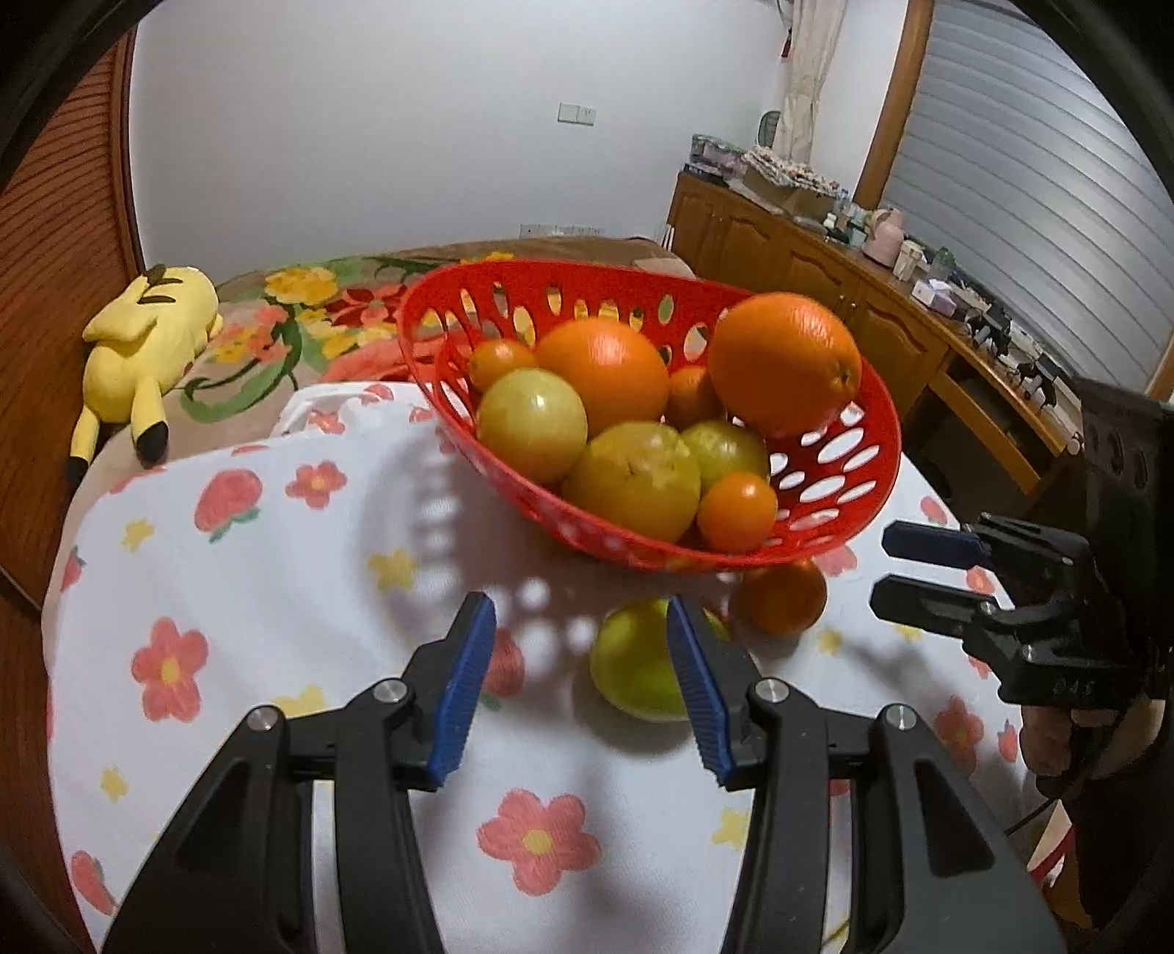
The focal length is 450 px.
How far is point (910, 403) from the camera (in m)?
1.109
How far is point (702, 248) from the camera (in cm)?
183.5
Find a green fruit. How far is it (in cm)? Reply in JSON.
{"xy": [637, 478], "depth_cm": 18.0}
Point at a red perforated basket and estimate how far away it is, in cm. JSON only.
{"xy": [478, 293], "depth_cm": 22.7}
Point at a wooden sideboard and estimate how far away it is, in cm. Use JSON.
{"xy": [735, 243], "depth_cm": 163.8}
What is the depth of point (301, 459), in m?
0.228
